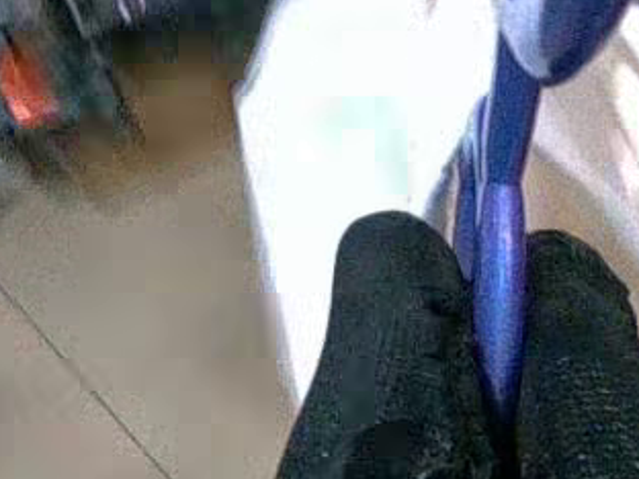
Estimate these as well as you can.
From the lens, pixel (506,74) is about 71 mm away.
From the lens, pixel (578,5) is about 59 mm away.
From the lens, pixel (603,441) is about 60 mm away.
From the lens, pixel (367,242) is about 83 mm away.
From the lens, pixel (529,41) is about 63 mm away.
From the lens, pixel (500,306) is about 74 mm away.
